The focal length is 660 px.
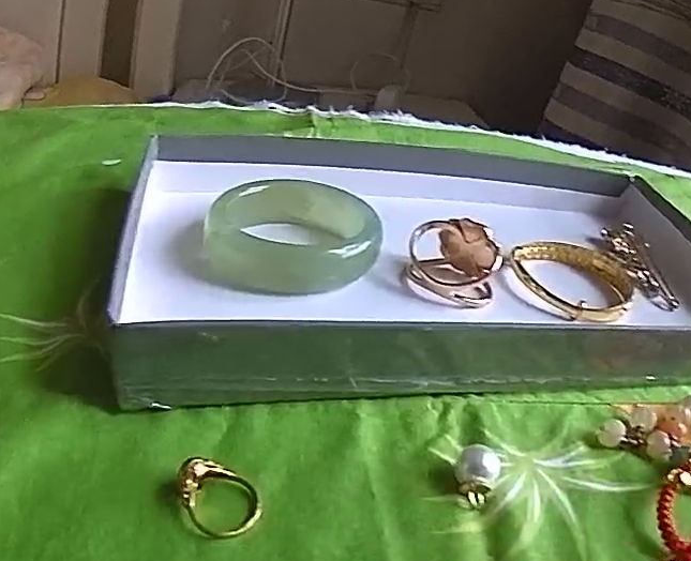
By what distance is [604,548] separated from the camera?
173mm

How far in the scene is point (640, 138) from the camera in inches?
34.16

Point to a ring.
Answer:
(216, 498)

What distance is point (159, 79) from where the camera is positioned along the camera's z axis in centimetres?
104.8

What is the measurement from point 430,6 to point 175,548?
3.572ft

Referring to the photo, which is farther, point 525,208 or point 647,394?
point 525,208

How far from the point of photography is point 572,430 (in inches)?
8.60

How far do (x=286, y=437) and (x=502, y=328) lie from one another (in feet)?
0.258

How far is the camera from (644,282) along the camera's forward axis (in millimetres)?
319

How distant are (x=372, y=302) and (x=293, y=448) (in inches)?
3.46

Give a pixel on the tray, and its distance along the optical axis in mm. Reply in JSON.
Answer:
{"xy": [439, 370], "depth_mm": 218}

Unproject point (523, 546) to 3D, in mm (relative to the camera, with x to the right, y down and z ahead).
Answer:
(49, 76, 172)

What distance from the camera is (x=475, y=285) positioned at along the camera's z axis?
0.292 metres

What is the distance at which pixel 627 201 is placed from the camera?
391 mm

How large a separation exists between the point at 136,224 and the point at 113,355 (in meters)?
0.093

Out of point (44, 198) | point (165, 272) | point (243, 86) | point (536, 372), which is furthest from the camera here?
point (243, 86)

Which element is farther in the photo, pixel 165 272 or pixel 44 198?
pixel 44 198

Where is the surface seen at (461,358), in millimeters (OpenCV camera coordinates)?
(39, 26, 217)

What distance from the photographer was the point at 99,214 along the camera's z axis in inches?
12.32
